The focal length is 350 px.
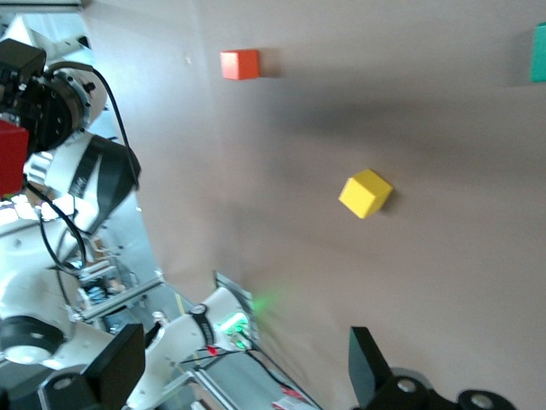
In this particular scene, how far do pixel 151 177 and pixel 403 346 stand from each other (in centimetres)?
103.5

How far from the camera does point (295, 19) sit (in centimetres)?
56.2

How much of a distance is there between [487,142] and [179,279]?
1.303 m

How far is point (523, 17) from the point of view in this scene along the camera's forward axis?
0.348 m

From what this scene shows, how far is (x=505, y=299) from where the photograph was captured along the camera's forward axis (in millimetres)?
459

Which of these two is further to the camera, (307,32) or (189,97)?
(189,97)

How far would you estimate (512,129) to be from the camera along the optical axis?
38.8cm

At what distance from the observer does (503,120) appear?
392mm

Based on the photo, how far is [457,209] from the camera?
46.8 centimetres

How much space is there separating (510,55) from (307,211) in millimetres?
418

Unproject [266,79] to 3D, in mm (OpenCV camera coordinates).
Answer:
(-13, -238, 663)

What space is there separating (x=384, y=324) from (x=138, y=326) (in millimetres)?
594

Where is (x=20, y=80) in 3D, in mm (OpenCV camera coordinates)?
(-259, -127, 355)

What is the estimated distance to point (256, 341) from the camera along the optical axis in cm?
110.5

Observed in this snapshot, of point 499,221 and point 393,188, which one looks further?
point 393,188

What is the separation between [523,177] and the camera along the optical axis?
0.397 metres

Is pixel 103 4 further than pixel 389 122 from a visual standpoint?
Yes

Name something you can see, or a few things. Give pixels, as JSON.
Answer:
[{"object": "red block", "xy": [3, 157]}]
